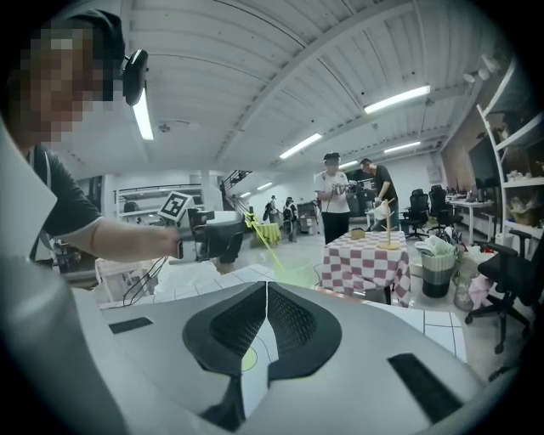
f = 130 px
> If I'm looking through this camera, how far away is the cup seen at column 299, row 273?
About 0.8 ft
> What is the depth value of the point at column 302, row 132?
About 9.2 ft
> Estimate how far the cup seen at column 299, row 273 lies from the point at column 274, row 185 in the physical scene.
About 16.4 ft
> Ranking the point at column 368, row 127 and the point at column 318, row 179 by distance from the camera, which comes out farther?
The point at column 368, row 127
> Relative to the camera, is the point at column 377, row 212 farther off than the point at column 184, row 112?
No
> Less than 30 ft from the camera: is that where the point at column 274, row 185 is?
Yes
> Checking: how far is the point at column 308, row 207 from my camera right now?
About 16.0 ft
